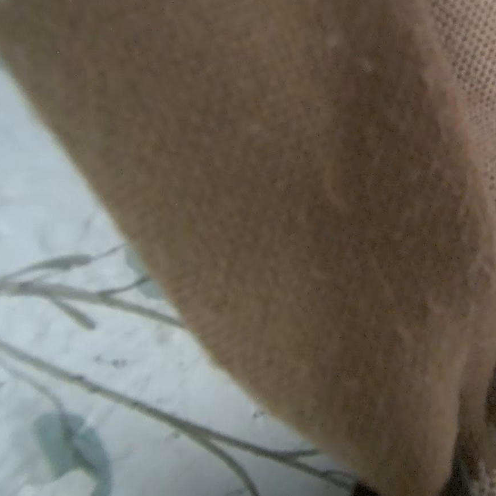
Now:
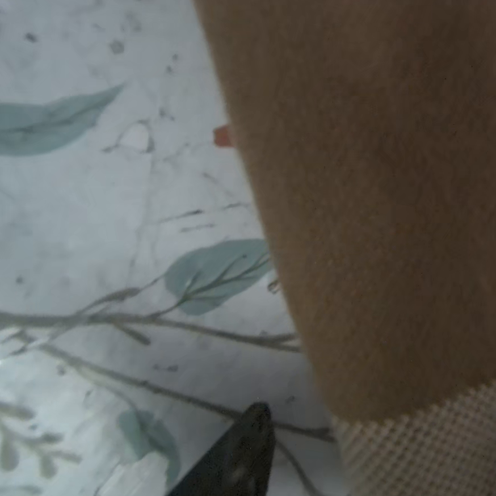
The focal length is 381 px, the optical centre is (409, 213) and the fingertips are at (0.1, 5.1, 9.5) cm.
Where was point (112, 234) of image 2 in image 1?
[66, 185]
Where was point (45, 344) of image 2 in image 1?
out of view
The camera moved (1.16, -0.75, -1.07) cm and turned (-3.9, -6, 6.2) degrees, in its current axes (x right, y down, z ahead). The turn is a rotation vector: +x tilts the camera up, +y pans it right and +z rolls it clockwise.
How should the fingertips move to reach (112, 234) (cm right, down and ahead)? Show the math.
Match in image 1: (66, 185)
Lens distortion: small
Corrected for the turn = (66, 185) rotated by (3.9, 6, -6.2) degrees = (129, 195)
Parallax in y = 195 - 234 = -39 px
Pixels from centre = 195 - 213 = -18 px
Depth = (focal length * move down - pixels from centre * move ahead) / parallax = (381 * (-0.75) - (-18) * (-1.07)) / (-39) = (-285.75 - 19.26) / (-39) = -305.01 / (-39) = 7.8 cm
Right of the camera = (x - centre x) * depth / focal length = (112 - 409) * 7.8 / 381 = -6.1 cm
Down from the camera = (y - centre y) * depth / focal length = (234 - 213) * 7.8 / 381 = 0.4 cm
From the fingertips = (right, down, depth) - fingertips = (-6.1, 0.4, 7.8) - (0.1, 5.1, 9.5) = (-6.2, -4.7, -1.7) cm
Between the fingers? no
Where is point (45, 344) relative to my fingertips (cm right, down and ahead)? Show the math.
Match in image 1: out of view, so can't triangulate
Depth ~ 8.0 cm
Right of the camera = (x - centre x) * depth / focal length = (45 - 409) * 8.0 / 381 = -7.6 cm
Down from the camera = (y - centre y) * depth / focal length = (344 - 213) * 8.0 / 381 = 2.8 cm
From the fingertips = (right, down, depth) - fingertips = (-7.6, 2.8, 8.0) - (0.1, 5.1, 9.5) = (-7.7, -2.3, -1.5) cm
Between the fingers? no
